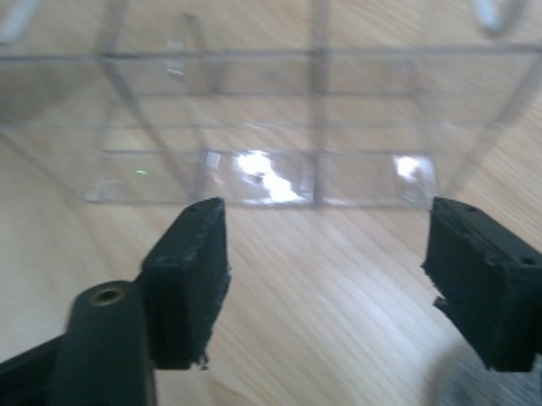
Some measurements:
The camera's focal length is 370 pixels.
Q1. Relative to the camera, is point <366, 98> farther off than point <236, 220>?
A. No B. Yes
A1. B. Yes

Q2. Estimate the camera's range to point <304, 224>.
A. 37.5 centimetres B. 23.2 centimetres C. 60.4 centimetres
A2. B. 23.2 centimetres

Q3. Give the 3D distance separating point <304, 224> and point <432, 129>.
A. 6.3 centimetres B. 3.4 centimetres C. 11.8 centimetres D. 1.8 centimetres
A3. C. 11.8 centimetres

